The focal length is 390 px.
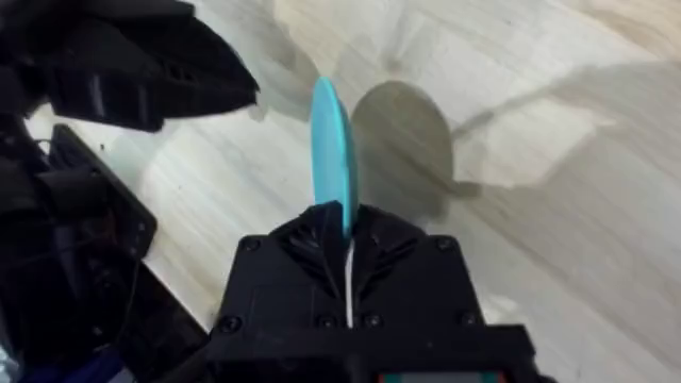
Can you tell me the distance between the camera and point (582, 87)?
0.229 metres

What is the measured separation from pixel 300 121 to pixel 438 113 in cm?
11.7

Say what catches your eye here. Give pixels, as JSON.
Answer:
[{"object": "turquoise plate", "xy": [331, 149]}]

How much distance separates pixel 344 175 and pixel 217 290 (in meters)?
0.305

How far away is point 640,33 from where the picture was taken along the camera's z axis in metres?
0.211

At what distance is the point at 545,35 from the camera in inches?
9.12

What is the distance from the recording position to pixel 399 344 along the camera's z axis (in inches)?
3.97

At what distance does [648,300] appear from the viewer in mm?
236

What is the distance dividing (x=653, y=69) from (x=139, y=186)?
0.476 m

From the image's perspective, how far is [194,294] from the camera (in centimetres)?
44.5

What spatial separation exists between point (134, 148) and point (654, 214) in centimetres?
47.5

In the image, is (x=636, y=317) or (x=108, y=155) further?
(x=108, y=155)

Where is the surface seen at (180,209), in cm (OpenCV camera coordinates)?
(-18.0, 2.5, 42.5)

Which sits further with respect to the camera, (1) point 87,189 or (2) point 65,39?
(1) point 87,189

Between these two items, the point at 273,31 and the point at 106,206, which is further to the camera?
the point at 106,206

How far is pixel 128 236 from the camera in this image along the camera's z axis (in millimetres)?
466

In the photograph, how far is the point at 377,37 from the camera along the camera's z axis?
0.281 metres

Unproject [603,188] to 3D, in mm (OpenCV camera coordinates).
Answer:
(156, 2, 234)
